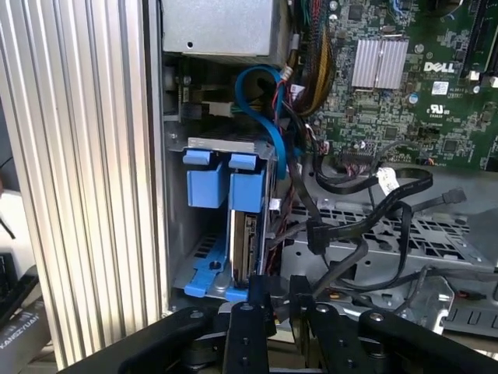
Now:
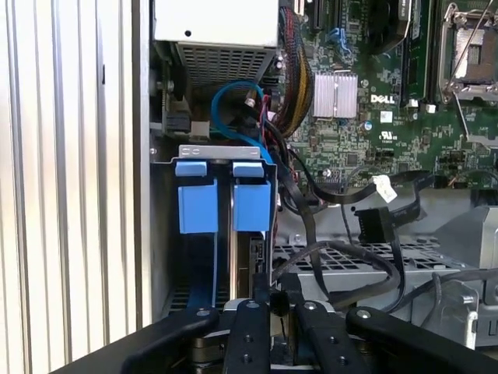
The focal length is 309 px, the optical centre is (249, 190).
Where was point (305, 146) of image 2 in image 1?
[341, 116]
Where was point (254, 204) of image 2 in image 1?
[247, 190]
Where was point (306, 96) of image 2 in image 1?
[326, 78]
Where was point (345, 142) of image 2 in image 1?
[385, 114]
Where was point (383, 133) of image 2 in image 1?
[432, 106]
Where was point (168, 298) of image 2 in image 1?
[196, 244]
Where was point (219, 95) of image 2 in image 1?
[242, 77]
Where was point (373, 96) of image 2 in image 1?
[427, 63]
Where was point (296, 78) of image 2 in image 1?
[316, 61]
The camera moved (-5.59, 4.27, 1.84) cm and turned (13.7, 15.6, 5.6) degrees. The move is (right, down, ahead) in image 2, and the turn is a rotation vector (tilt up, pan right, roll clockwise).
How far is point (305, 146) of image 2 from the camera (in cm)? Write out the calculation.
In image 1: (341, 116)
Lens distortion: small
Corrected for the turn = (341, 116) rotated by (-13.7, -15.6, -5.6) degrees = (249, 189)
Shift in x = 249 - 305 = -56 px
Pixels from centre = 249 - 249 = 0 px
Depth = (focal length * move right - pixels from centre * move ahead) / shift = (309 * (-5.59) - 0 * 1.84) / (-56) = (-1727.31 - 0) / (-56) = -1727.31 / (-56) = 30.8 cm
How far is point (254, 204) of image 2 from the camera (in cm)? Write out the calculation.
In image 1: (247, 190)
Lens distortion: small
Corrected for the turn = (247, 190) rotated by (-13.7, -15.6, -5.6) degrees = (163, 272)
Shift in x = 163 - 254 = -91 px
Pixels from centre = 163 - 249 = -86 px
Depth = (focal length * move right - pixels from centre * move ahead) / shift = (309 * (-5.59) - (-86) * 1.84) / (-91) = (-1727.31 - (-158.24)) / (-91) = -1569.07 / (-91) = 17.2 cm
